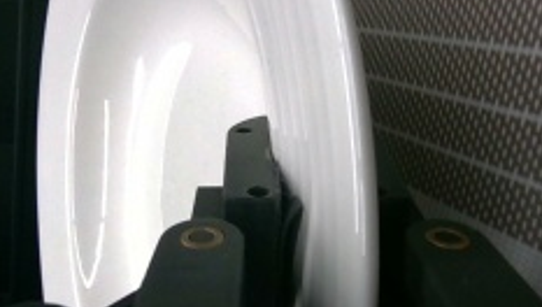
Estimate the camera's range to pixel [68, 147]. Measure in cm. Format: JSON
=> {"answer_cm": 23.2}
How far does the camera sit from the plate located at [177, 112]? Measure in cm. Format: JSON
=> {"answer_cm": 20.5}
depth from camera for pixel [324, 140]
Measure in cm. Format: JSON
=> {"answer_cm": 7.9}
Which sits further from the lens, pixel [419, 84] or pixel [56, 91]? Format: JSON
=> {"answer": "pixel [56, 91]"}
